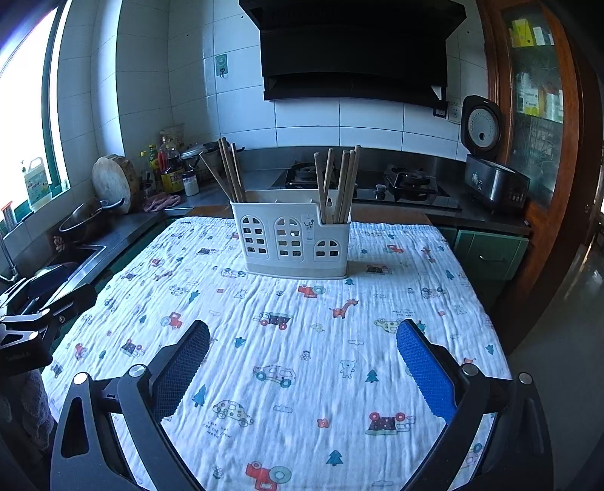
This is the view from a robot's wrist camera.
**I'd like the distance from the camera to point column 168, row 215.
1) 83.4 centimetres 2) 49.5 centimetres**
1

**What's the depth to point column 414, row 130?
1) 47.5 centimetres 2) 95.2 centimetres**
2

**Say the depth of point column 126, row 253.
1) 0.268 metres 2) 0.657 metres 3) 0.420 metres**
2

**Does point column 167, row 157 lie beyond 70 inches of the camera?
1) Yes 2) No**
2

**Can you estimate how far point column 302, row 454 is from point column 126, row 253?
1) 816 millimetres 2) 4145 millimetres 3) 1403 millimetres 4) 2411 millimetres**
1

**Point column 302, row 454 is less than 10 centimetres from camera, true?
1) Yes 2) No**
2

